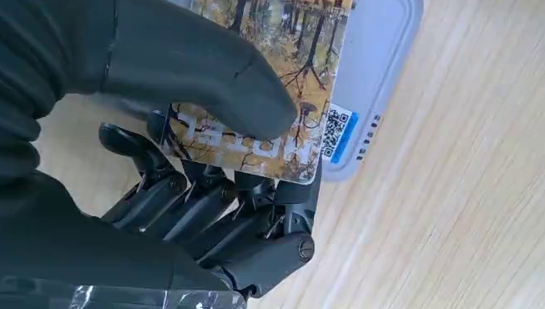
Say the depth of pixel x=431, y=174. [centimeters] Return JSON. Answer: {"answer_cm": 17.2}
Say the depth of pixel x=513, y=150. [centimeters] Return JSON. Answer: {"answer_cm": 17.2}
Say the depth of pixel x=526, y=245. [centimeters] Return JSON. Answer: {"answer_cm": 18.6}
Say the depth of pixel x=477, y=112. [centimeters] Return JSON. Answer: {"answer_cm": 16.6}
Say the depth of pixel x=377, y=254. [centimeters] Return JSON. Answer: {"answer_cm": 18.2}
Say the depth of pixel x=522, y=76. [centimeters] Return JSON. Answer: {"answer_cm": 16.3}
